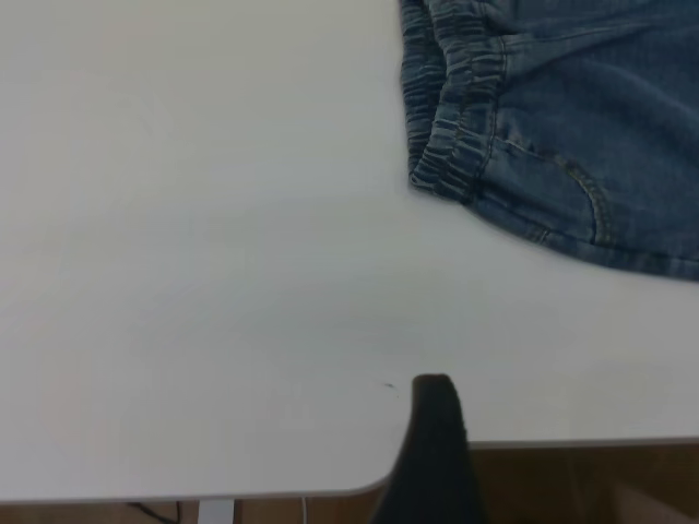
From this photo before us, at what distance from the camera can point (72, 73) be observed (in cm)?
53.7

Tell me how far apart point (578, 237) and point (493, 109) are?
0.104 m

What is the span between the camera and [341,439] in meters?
0.395

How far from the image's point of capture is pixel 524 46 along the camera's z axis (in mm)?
465

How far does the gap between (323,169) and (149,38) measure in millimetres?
186

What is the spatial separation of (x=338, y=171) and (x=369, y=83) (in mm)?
84

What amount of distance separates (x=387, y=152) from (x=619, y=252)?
182mm

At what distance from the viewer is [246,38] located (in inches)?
21.38

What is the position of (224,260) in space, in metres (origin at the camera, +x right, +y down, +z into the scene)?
(-0.093, -0.007, 0.467)

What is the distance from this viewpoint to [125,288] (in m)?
0.459

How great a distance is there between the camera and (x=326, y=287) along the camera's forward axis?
0.450 m

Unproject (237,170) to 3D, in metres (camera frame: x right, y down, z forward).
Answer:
(-0.090, -0.075, 0.505)

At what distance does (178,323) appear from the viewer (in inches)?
17.43

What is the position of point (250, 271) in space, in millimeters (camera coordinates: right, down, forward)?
(-73, 1, 461)

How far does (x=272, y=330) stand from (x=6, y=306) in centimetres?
18.3

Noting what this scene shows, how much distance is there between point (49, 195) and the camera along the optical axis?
19.67 inches

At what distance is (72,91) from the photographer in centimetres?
53.2

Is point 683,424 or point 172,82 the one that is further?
point 172,82

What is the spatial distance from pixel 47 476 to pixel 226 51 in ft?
1.111
